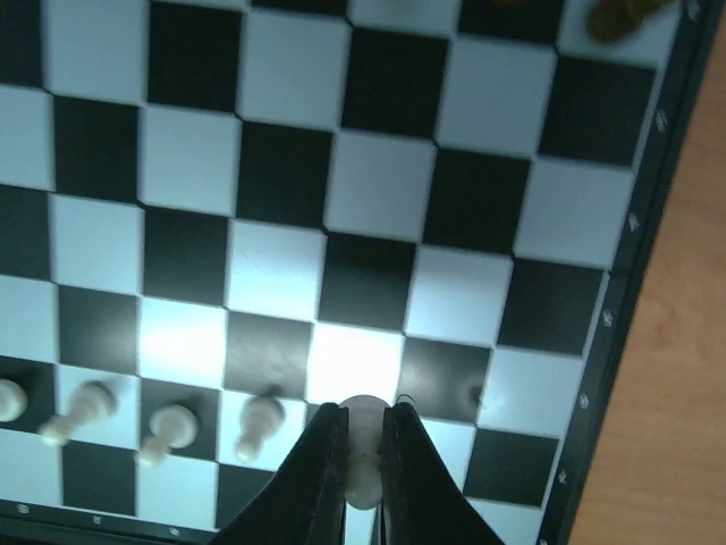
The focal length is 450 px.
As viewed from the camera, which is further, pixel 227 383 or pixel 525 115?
pixel 227 383

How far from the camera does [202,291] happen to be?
15.6 centimetres

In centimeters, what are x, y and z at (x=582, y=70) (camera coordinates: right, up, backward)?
(6.7, 6.1, -13.4)

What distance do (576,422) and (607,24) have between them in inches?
5.17

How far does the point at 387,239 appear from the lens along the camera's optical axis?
5.84 inches

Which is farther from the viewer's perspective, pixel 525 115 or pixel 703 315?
pixel 703 315

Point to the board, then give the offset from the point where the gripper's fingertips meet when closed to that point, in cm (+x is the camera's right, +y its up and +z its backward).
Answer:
(635, 285), offset (9.1, 2.9, -5.3)

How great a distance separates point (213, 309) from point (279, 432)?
5.3 centimetres

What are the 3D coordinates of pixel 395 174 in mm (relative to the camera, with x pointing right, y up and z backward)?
(10, 31, -143)

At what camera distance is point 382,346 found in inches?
6.19

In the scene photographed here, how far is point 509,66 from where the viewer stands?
13.5cm

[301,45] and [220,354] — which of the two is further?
[220,354]

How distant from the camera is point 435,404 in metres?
0.162

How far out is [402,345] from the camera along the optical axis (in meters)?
0.157

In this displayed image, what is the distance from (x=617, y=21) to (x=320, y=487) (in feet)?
0.470

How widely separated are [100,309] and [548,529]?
189mm

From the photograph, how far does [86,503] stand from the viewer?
0.179 metres

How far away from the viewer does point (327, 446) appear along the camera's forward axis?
7.1 centimetres
